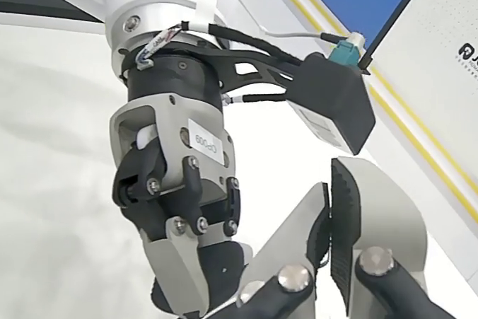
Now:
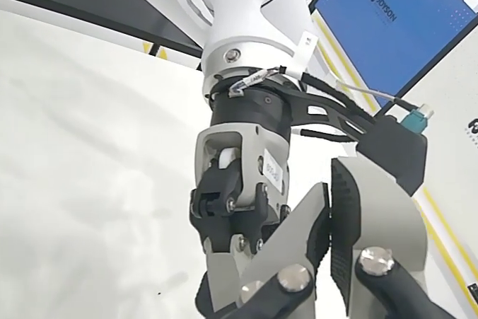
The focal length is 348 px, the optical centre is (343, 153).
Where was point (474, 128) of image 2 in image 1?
[465, 54]
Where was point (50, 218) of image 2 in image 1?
[20, 223]
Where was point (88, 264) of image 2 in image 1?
[70, 261]
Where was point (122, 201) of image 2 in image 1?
[94, 192]
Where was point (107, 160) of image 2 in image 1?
[69, 154]
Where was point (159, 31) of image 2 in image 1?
hidden
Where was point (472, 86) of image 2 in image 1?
[457, 10]
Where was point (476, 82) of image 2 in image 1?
[461, 5]
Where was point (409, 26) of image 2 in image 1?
out of view
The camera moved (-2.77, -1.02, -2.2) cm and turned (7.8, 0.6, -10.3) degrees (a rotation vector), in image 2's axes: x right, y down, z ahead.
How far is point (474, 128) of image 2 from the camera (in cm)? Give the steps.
In image 1: (465, 54)
Lens distortion: small
Corrected for the turn = (465, 54) rotated by (-7.8, -0.6, 10.3) degrees = (469, 126)
Disparity in x = 469 − 474 = -5 px, too small to triangulate
Depth ≈ 163.3 cm
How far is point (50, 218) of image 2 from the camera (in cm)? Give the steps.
In image 1: (20, 223)
Lens distortion: too large to triangulate
Depth ≈ 28.2 cm
